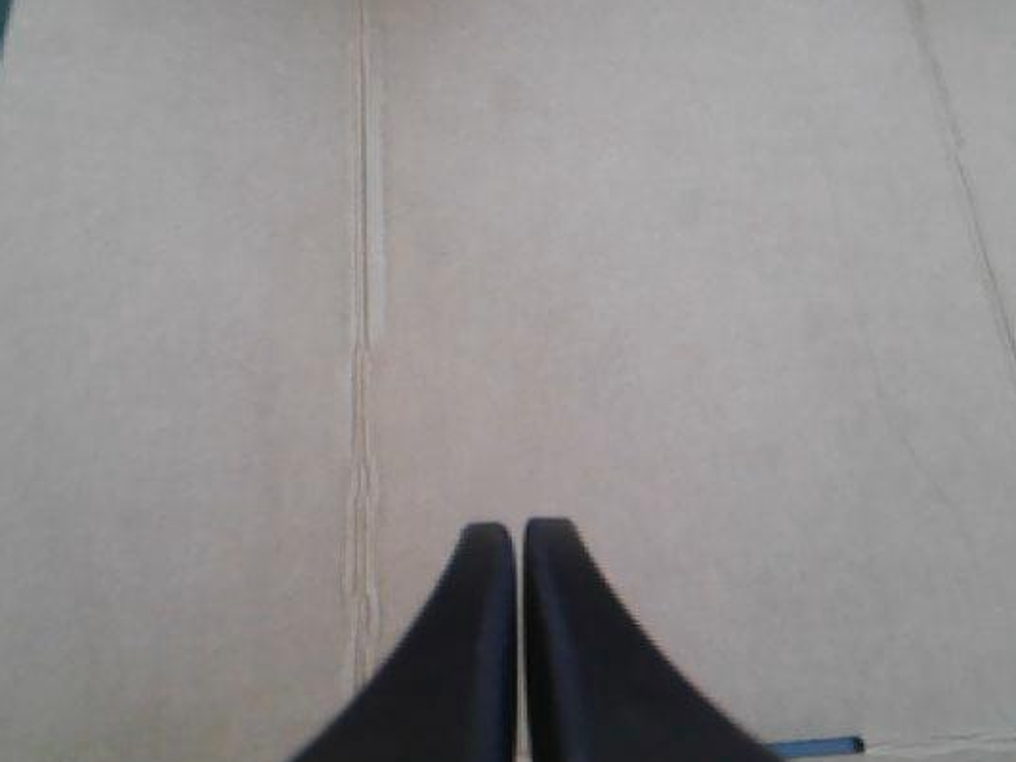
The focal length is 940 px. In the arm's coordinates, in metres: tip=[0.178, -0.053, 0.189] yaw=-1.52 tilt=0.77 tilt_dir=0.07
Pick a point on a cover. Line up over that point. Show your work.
Cover: pixel (174, 314)
Going straight down, the gripper lands at: (532, 669)
Gap right in the image ≈ -0.100 m
Gap up in the image ≈ 0.100 m
Image right, in the arm's axes = (cos(yaw), sin(yaw)) = (cos(-1.52), sin(-1.52)) = (0.051, -0.999)
Image up, in the arm's axes = (-sin(yaw), cos(yaw)) = (0.999, 0.051)
Move = gap right × image right + gap up × image up = -0.100 × (0.051, -0.999) + 0.100 × (0.999, 0.051) = (0.095, 0.105) m
New position = tip + move = (0.178, -0.053) + (0.095, 0.105) = (0.273, 0.052) m
Distance to move = √(0.095² + 0.105²) = 0.142 m
Lined up before the move (within 0.02 m)? 0.142 ≥ 0.02, so no
